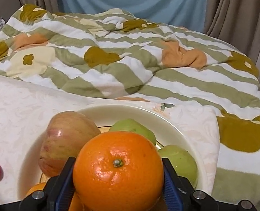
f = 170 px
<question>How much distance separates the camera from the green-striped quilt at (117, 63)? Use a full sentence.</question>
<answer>The green-striped quilt at (117, 63) appears at a camera distance of 56.8 centimeters.</answer>
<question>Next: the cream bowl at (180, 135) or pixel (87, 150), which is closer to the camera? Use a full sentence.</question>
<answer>Looking at the cream bowl at (180, 135) and pixel (87, 150), what sits nearer the lens is pixel (87, 150).</answer>
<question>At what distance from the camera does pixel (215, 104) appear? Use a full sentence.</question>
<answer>From where the picture was taken, pixel (215, 104) is about 50.3 centimeters away.</answer>
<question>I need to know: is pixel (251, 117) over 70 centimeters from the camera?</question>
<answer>No</answer>
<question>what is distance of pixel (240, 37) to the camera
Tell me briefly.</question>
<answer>The camera is separated from pixel (240, 37) by 98.2 centimeters.</answer>
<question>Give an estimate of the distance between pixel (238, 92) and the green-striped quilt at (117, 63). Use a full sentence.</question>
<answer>As the crow flies, pixel (238, 92) to the green-striped quilt at (117, 63) is 47.2 centimeters.</answer>
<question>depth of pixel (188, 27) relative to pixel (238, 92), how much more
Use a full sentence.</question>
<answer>The depth offset of pixel (188, 27) relative to pixel (238, 92) is 68.3 centimeters.</answer>
